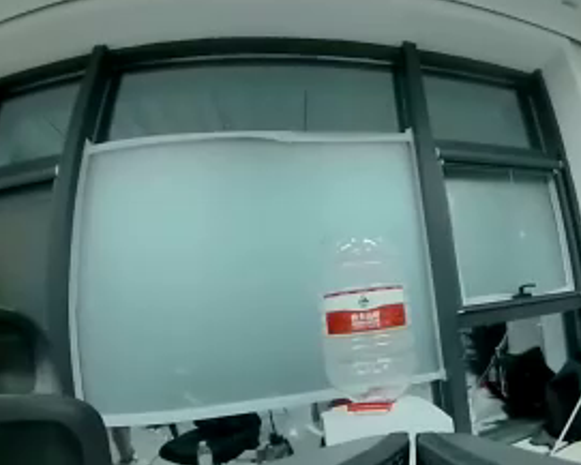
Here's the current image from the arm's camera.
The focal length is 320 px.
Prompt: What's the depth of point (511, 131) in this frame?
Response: 1.60 m.

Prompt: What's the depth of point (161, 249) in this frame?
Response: 1.40 m.

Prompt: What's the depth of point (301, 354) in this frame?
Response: 1.28 m.

